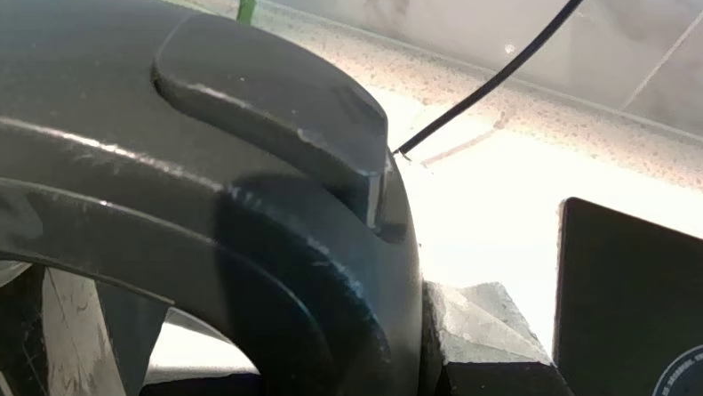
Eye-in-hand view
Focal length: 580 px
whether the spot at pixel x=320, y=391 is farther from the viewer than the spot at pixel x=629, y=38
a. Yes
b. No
b. No
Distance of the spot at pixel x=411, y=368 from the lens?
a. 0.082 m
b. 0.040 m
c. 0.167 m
a. 0.082 m
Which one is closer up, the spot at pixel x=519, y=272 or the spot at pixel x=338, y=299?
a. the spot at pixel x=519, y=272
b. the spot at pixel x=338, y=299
b. the spot at pixel x=338, y=299
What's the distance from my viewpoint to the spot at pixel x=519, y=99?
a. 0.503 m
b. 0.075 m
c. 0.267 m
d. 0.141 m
a. 0.503 m
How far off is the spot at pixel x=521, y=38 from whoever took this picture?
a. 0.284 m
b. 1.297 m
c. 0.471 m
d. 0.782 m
c. 0.471 m
